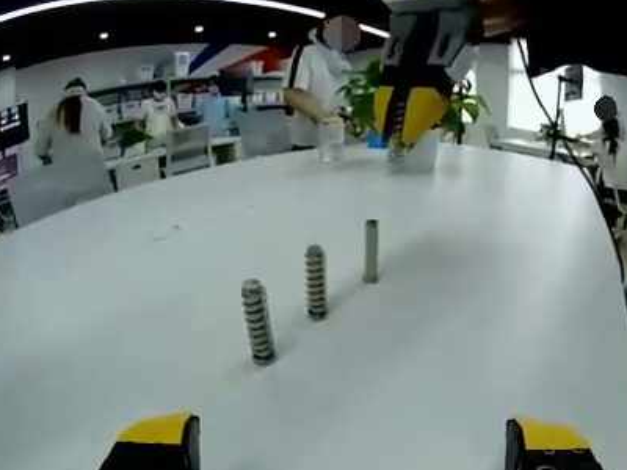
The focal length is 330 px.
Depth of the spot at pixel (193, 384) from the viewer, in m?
About 0.191 metres
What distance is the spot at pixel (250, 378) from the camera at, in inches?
About 7.7 inches
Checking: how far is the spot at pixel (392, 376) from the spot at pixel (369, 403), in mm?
About 27 millimetres
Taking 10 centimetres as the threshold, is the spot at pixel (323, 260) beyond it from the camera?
Yes
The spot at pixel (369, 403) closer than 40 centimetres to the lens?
Yes
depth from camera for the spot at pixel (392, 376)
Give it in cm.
About 18.8 centimetres
